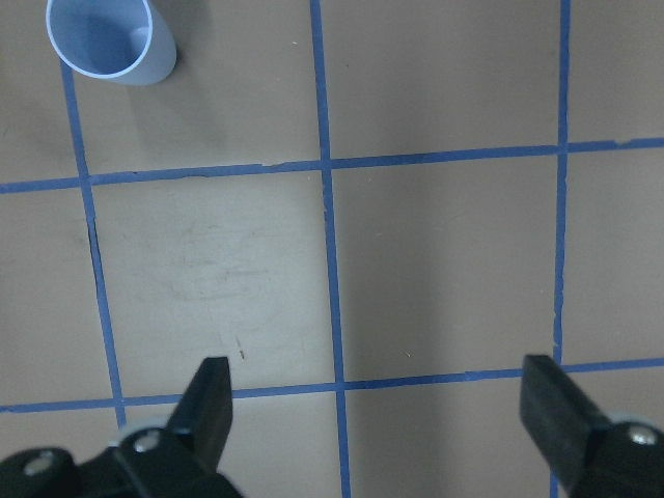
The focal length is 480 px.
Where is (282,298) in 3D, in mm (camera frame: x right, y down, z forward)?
(-54, 49, 499)

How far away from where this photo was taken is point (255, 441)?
1.695ft

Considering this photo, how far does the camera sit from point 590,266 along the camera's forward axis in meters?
0.51

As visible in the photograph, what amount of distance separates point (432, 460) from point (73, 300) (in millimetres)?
415

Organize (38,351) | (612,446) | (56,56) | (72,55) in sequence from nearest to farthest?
(612,446) → (72,55) → (56,56) → (38,351)

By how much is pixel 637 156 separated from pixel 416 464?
15.75 inches

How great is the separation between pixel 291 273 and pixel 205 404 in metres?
0.38

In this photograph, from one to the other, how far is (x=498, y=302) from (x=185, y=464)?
1.515 feet

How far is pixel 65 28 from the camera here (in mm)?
389

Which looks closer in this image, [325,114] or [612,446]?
[612,446]

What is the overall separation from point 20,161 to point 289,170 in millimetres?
265

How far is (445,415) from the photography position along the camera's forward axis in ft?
1.70

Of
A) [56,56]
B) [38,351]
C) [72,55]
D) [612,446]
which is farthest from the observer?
[38,351]

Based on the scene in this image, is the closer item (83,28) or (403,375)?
(83,28)

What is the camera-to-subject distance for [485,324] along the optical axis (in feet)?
1.67

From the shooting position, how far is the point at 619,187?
497 millimetres

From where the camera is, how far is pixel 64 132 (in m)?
0.47

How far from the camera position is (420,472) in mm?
527

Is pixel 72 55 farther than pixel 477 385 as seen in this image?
No

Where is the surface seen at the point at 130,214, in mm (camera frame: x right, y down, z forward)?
(-205, -37, 483)

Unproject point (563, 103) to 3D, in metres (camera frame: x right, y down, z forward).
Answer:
(0.232, -0.149, 0.487)

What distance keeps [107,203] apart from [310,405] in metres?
0.29

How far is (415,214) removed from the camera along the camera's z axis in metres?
0.49
